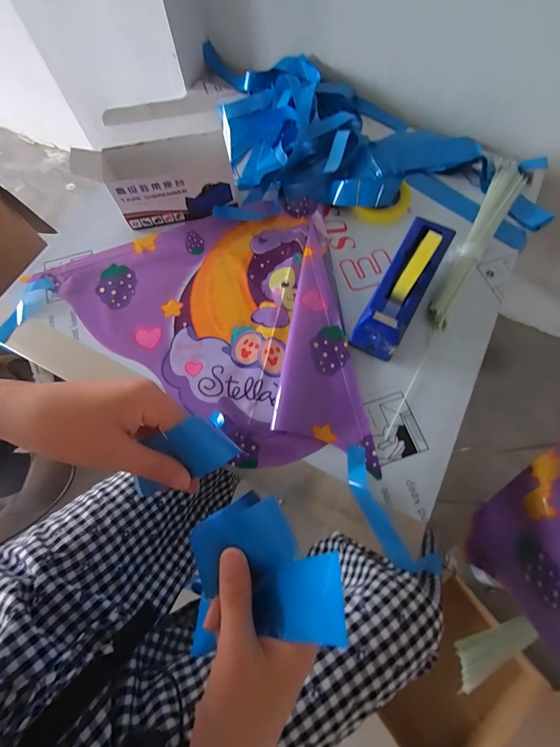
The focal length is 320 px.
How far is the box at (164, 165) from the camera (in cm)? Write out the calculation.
Edges: (69, 158), (228, 158)
Actual span ≈ 28.6 cm
Apparent span = 228 - 69 = 159 px
Depth = focal length × actual span / apparent span = 320 × 28.6 / 159 = 57.6 cm
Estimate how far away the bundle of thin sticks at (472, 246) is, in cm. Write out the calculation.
Edges: (517, 165), (435, 328)
Actual span ≈ 32.3 cm
Apparent span = √((517 - 435)² + (328 - 165)²) = 182 px
Depth = focal length × actual span / apparent span = 320 × 32.3 / 182 = 56.8 cm
